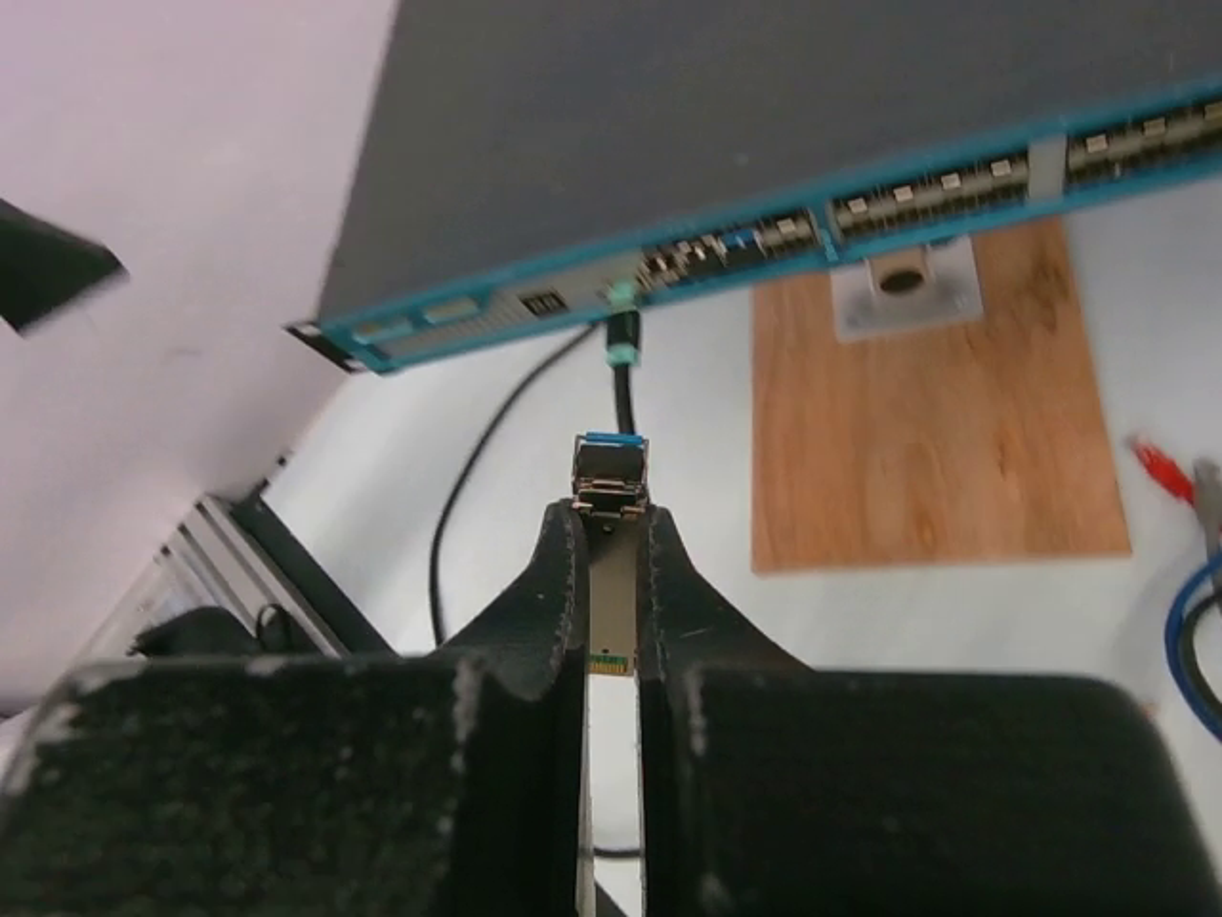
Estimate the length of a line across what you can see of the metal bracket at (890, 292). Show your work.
Actual size ≈ 9.9 cm
Edge pixels: (834, 302), (977, 277)
Size in the image = √((977 - 834)² + (302 - 277)²) = 145 px
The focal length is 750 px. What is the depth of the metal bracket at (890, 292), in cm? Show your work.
Distance = focal length × actual size / size in the image = 750 × 9.9 / 145 = 51.2 cm
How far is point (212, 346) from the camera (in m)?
0.736
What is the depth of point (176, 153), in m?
0.639
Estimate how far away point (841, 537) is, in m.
0.490
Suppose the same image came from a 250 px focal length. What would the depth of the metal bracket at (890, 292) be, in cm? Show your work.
Distance = focal length × actual size / size in the image = 250 × 9.9 / 145 = 17.1 cm
